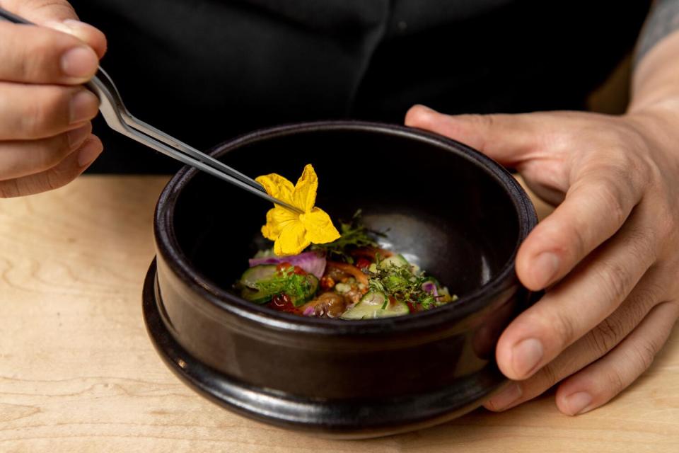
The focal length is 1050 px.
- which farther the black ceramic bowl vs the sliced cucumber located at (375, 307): the sliced cucumber
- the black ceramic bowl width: 5.5 in
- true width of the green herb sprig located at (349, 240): 1.0 in
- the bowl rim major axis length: 5.4 in
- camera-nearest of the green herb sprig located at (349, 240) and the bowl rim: the bowl rim
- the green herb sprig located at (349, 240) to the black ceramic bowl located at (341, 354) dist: 4.9 in
